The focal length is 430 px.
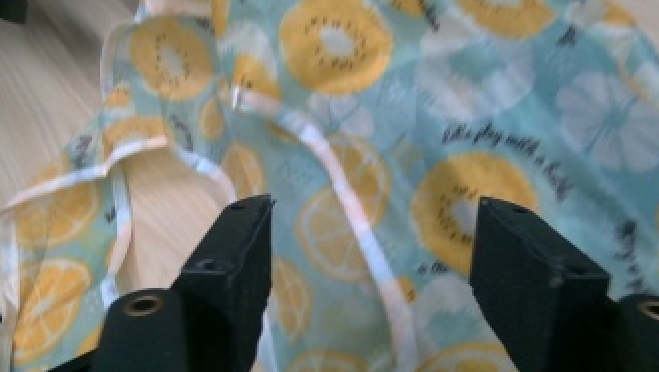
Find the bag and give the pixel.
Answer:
(464, 126)

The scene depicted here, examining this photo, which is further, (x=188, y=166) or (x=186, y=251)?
(x=188, y=166)

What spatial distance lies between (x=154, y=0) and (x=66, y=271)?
0.15 metres

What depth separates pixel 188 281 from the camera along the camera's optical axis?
7.0cm

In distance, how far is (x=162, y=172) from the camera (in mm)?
244

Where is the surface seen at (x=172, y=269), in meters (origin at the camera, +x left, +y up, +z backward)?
(0.076, -0.041, -0.209)

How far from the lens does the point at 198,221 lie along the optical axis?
22.3 cm

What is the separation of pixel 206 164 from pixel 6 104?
166mm

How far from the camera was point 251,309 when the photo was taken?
8.2 cm

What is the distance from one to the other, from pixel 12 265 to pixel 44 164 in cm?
6.6

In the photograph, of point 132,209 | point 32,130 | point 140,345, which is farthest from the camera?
point 32,130

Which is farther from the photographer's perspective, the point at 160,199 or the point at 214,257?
the point at 160,199

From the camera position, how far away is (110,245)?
0.22m

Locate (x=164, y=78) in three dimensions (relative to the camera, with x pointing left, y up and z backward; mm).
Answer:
(93, 61, -245)

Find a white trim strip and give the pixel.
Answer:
(357, 215)

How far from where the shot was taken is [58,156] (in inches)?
9.97

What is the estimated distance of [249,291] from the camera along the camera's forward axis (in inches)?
3.16

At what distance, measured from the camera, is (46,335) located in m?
0.19
